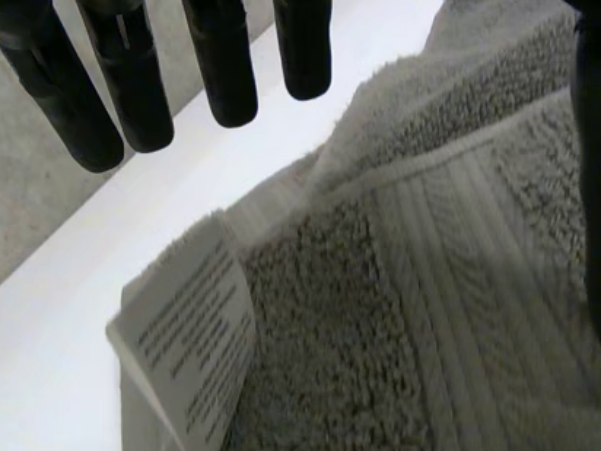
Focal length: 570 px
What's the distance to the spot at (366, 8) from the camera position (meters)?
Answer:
I'd say 0.496 m.
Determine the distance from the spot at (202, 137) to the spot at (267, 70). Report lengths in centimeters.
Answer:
My estimate is 9.3 cm.
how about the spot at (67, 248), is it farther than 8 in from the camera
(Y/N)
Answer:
Y
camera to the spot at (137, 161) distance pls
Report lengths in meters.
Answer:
Estimated at 0.526 m.
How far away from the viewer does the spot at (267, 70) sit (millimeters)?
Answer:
Approximately 513 mm.
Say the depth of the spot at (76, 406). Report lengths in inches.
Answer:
Looks like 10.3 in.
